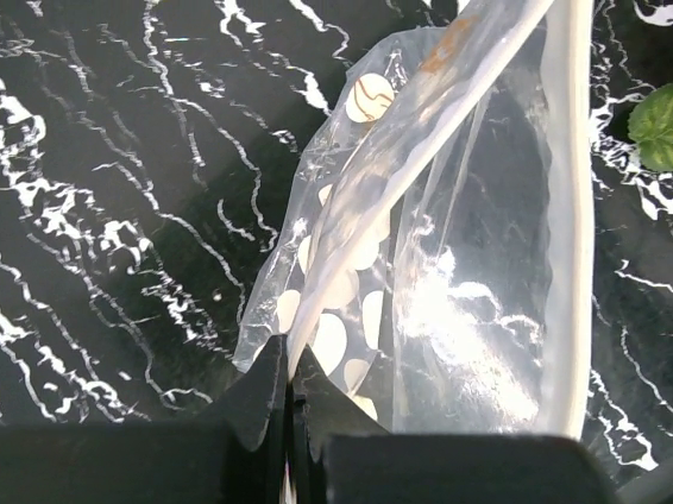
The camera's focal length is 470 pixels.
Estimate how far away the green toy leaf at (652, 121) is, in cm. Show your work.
True size ~ 4.8 cm
Endpoints: (652, 92), (652, 169)
Apparent size = 169 - 92 = 77 px
Depth = focal length * true size / apparent size = 470 * 4.8 / 77 = 29.3 cm
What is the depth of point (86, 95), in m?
0.372
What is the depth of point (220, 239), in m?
0.359
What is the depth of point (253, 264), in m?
0.356
